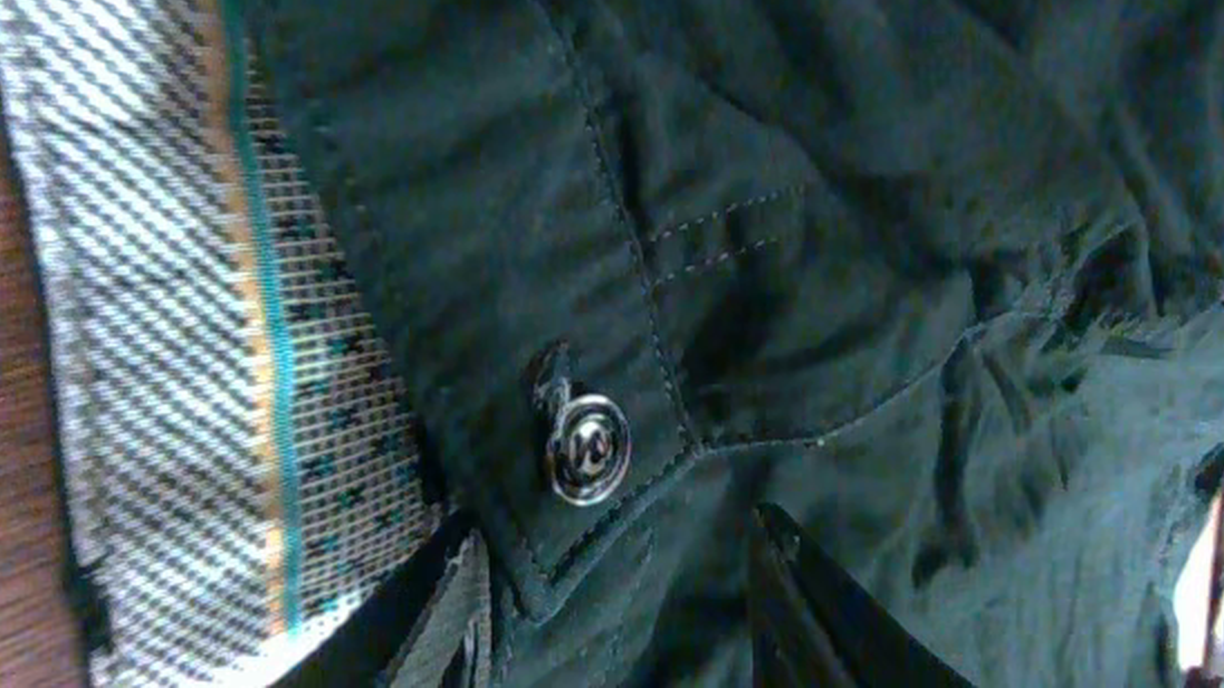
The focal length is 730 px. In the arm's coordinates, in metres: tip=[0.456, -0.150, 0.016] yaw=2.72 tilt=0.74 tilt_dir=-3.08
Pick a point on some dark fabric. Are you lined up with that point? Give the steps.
Dark fabric: at (615, 155)
Where the gripper would land if lowered straight down: (597, 529)
Gap right in the picture: about 0.010 m
Gap up in the picture: about 0.051 m
Picture right, in the arm's axes = (cos(yaw), sin(yaw)) = (cos(2.72), sin(2.72)) = (-0.912, 0.409)
Picture up, in the arm's axes = (-sin(yaw), cos(yaw)) = (-0.409, -0.912)
Move = gap right * picture right + gap up * picture up = 0.010 * (-0.912, 0.409) + 0.051 * (-0.409, -0.912) = (-0.030, -0.042) m
Target = tip + move = (0.456, -0.150) + (-0.030, -0.042) = (0.426, -0.192) m
Length of the move = sqrt((-0.030)^2 + (-0.042)^2) = 0.052 m
Lined up (within 0.02 m)? 0.052 >= 0.02, so no
